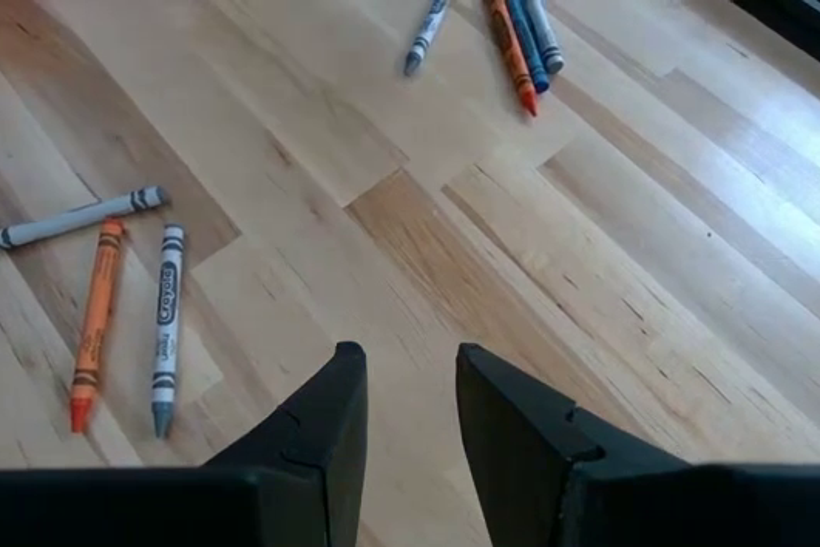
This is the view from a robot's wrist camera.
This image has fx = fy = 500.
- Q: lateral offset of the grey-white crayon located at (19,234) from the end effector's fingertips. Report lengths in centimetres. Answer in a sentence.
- With respect to the gripper tips, the lateral displacement of the grey-white crayon located at (19,234) is 16.8 cm to the left.
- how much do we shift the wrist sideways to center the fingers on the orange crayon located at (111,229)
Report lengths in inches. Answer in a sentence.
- In the left-right direction, the orange crayon located at (111,229) is displaced from the claw by 5.0 in to the left.
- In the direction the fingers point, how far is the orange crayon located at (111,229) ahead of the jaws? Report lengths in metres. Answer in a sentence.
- The orange crayon located at (111,229) lies ahead of the gripper tips, along the gripper axis, by 0.122 m.
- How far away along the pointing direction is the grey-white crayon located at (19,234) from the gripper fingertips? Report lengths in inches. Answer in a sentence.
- To be level with the grey-white crayon located at (19,234), the gripper must still advance 4.6 in.
